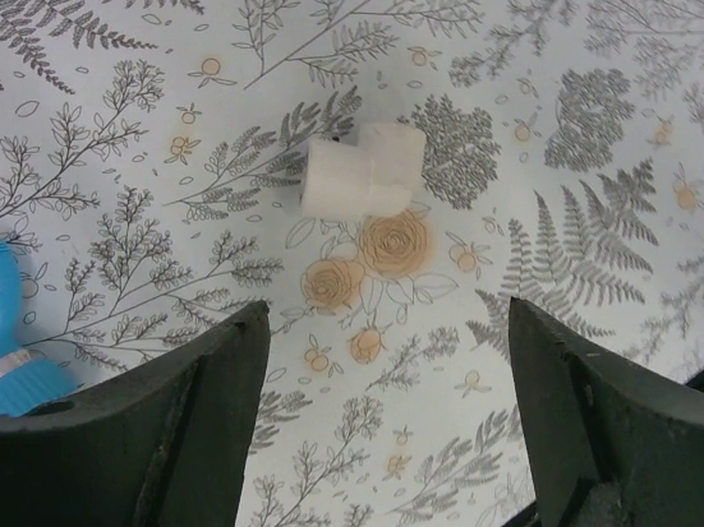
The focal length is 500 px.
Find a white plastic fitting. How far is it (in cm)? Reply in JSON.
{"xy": [369, 179], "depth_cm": 23.1}
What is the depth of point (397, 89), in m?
0.268
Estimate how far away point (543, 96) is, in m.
0.289
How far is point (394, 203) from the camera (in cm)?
24.1
